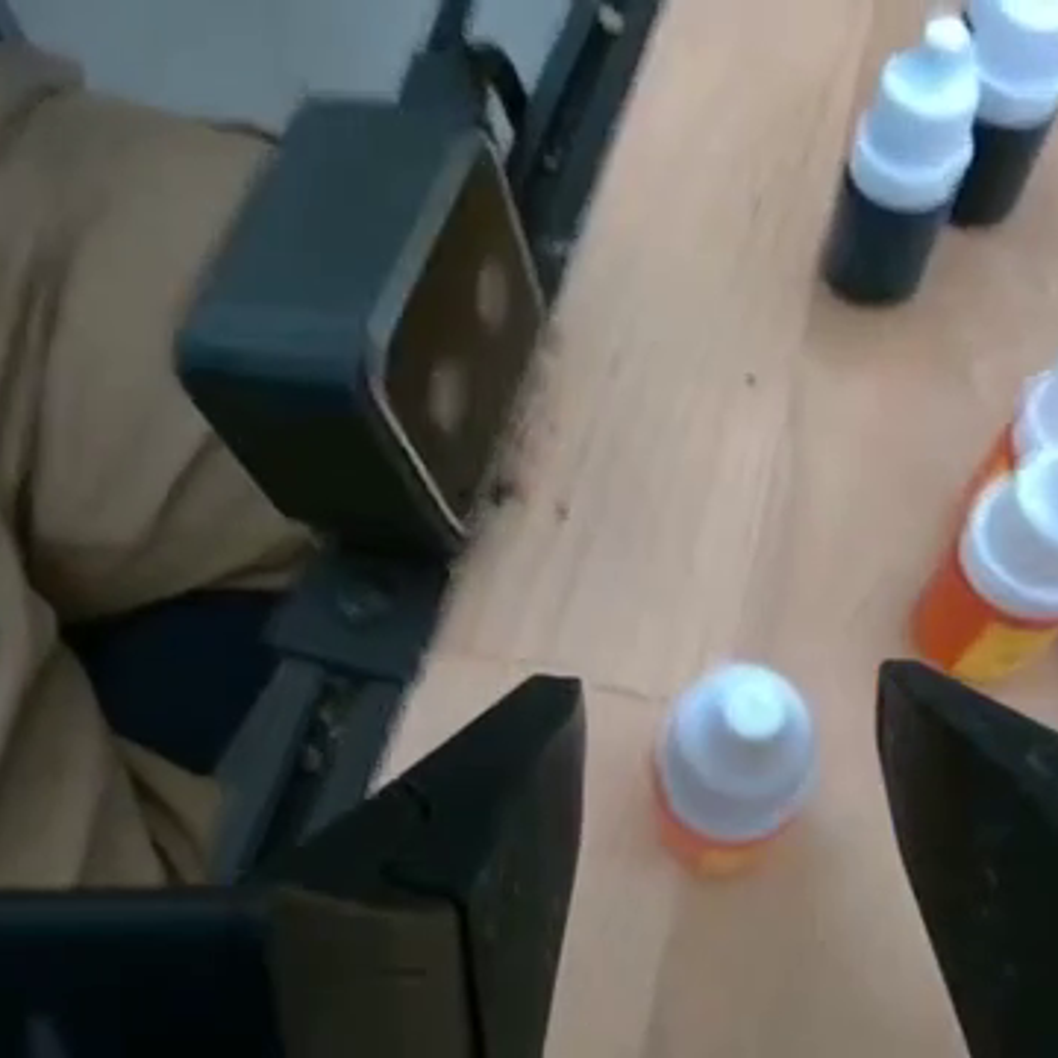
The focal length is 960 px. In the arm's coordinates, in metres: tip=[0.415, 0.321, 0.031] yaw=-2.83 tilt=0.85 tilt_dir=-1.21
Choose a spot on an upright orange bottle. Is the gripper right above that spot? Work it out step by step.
Upright orange bottle: pixel (724, 771)
Spot straight below the gripper: (736, 697)
Error right in the picture ≈ -0.001 m
Error up in the picture ≈ -0.011 m
Picture right, in the arm's axes = (cos(yaw), sin(yaw)) = (cos(-2.83), sin(-2.83)) = (-0.952, -0.307)
Picture up, in the arm's axes = (-sin(yaw), cos(yaw)) = (0.307, -0.952)
Move = error right × picture right + error up × picture up = -0.001 × (-0.952, -0.307) + (-0.011) × (0.307, -0.952) = (-0.002, 0.011) m
Target = tip + move = (0.415, 0.321) + (-0.002, 0.011) = (0.413, 0.332) m
Distance to move = √((-0.002)² + 0.011²) = 0.011 m
Lined up (within 0.02 m)? 0.011 < 0.02, so yes
